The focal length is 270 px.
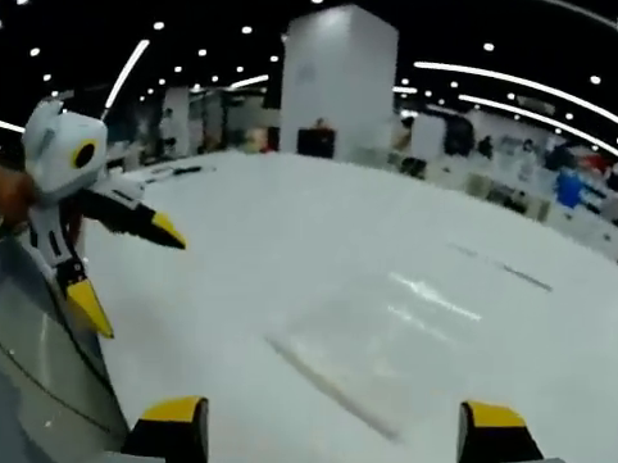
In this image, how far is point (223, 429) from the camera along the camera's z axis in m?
0.162

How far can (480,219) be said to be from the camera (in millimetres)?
687

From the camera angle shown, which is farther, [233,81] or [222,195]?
[233,81]

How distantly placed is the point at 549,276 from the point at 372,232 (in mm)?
408

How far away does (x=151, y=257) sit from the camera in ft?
1.331

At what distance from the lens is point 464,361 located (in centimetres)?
22.7

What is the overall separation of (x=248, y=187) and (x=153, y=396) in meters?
0.695

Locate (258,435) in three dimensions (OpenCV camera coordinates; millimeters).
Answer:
(-42, 151, 160)

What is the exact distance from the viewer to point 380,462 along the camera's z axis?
0.452ft

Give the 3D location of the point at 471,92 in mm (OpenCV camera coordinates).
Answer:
(2640, -2487, 3584)

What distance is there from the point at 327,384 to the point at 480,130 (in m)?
4.951

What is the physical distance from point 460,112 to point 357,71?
240.6 cm

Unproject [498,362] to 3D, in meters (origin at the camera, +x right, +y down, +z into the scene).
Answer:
(0.208, 0.138, 0.219)

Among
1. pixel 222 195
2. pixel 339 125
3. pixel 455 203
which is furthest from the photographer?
pixel 339 125

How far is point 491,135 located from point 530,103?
3.431ft

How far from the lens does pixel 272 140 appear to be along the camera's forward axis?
3.109 meters

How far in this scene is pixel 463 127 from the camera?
3260mm

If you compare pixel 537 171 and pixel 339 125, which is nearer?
pixel 537 171

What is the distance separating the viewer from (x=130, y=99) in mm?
4038

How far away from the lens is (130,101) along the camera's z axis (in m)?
4.056

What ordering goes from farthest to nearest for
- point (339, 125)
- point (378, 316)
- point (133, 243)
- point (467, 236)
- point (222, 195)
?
point (339, 125) → point (222, 195) → point (467, 236) → point (133, 243) → point (378, 316)

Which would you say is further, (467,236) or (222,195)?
(222,195)

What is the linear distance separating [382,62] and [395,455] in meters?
3.368
